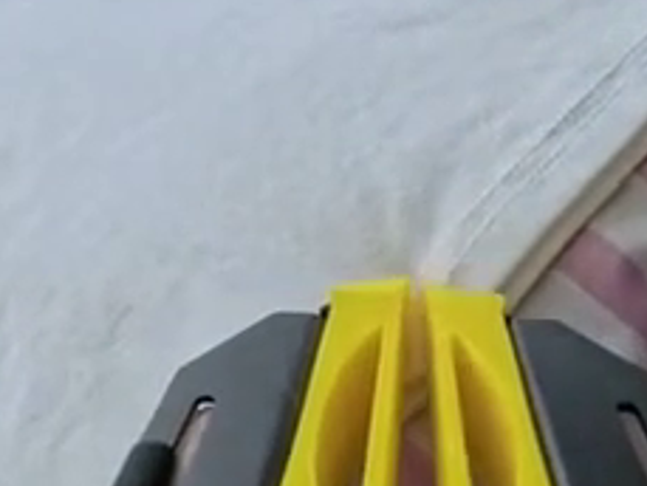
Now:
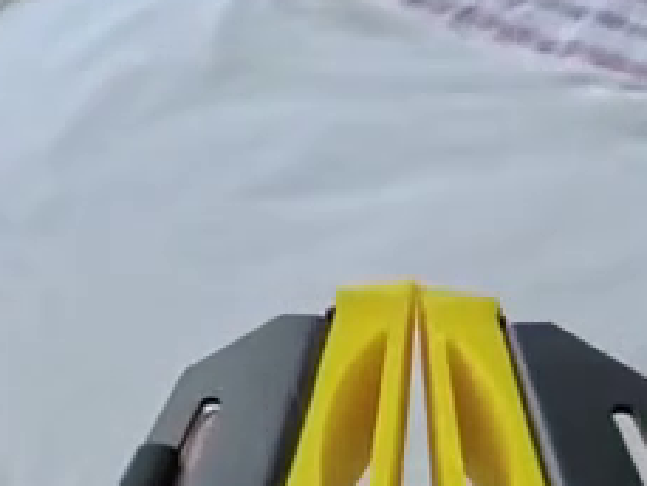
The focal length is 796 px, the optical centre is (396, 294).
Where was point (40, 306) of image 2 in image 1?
[48, 16]
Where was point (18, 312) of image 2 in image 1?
[27, 25]
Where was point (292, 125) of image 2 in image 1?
out of view
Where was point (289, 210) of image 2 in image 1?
out of view
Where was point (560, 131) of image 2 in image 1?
out of view
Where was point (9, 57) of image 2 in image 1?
out of view
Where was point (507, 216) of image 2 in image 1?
out of view
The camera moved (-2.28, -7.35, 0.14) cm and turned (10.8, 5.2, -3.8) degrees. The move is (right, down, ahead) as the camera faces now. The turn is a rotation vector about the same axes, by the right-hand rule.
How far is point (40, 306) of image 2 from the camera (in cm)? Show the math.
In image 1: (48, 16)
Lens distortion: too large to triangulate
Depth ≈ 30.4 cm
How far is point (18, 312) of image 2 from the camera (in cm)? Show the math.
In image 1: (27, 25)
Lens distortion: too large to triangulate
Depth ≈ 30.3 cm
